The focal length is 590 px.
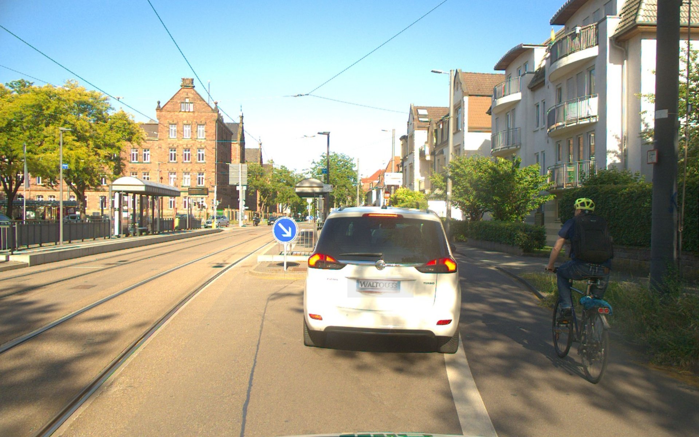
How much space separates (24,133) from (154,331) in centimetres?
5623

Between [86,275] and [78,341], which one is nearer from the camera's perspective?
[78,341]

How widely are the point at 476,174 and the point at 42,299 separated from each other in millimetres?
24006

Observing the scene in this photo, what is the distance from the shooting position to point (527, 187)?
28495mm

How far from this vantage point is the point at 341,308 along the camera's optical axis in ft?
20.7

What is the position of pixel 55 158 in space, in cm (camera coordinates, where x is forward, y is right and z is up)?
(4969, -2535, 457)

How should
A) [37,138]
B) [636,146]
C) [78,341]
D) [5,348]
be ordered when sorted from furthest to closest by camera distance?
[37,138]
[636,146]
[78,341]
[5,348]

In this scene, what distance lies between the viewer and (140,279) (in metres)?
14.1

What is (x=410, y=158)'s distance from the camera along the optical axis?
6988 cm

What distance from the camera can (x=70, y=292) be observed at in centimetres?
1175

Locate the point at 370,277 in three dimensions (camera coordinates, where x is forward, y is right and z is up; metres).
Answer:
(6.25, 0.16, -0.64)

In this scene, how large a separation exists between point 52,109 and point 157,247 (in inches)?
1231

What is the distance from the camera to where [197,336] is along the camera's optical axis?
7.55 meters

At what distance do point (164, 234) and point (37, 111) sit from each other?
82.4 ft

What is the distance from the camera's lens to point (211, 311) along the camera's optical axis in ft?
30.9

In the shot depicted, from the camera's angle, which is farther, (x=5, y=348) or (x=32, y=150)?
(x=32, y=150)

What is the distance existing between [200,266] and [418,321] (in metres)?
12.8

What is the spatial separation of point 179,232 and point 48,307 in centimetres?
3119

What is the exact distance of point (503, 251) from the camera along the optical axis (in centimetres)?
2525

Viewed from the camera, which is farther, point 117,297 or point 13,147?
point 13,147

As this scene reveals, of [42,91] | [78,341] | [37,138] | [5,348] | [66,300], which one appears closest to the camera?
[5,348]

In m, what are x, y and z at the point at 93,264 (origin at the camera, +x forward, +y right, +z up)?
(18.24, -8.12, -1.46)

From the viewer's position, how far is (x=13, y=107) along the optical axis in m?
52.3
